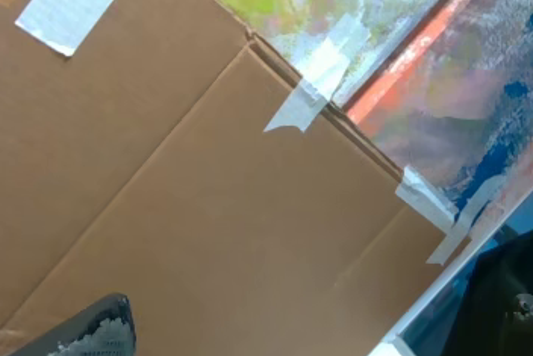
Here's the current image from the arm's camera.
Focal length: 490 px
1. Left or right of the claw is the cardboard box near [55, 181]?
Left
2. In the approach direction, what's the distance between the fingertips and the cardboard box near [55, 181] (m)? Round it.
Roughly 0.33 m
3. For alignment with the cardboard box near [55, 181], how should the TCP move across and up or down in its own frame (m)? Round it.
Left 0.25 m / down 0.16 m
